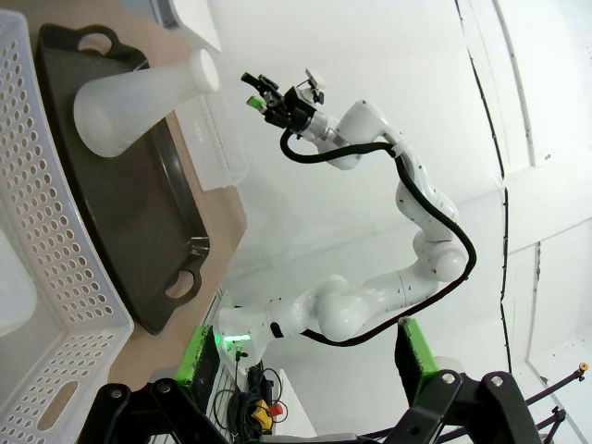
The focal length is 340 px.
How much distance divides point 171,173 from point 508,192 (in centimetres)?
125.3

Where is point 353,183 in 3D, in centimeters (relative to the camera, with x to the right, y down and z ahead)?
(22.2, -15.6, 112.4)

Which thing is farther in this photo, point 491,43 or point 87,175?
point 491,43

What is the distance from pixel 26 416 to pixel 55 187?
0.599 feet

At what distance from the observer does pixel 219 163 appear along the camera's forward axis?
0.727 metres

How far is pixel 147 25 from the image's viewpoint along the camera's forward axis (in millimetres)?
580

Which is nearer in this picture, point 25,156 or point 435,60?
point 25,156

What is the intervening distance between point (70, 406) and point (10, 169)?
0.661 ft

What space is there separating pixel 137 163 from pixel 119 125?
0.458ft

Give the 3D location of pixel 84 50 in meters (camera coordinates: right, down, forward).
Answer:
(-0.286, -0.250, 0.361)

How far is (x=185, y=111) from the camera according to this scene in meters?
0.669

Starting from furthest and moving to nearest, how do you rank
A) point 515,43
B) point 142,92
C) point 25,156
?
point 515,43 > point 142,92 > point 25,156

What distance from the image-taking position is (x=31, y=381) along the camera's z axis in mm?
202

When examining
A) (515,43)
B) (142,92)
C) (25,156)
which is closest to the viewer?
(25,156)

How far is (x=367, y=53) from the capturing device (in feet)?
3.321

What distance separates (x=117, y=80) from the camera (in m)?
0.338

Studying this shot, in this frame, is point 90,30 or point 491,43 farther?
point 491,43

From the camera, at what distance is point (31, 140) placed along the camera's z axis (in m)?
0.210

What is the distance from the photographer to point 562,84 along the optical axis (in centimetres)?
97.9

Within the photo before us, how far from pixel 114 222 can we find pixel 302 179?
31.01 inches

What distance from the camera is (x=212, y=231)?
2.453 feet

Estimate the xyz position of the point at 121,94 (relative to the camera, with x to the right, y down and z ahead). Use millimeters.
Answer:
(-194, -156, 335)

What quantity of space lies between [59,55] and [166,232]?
13.06 inches
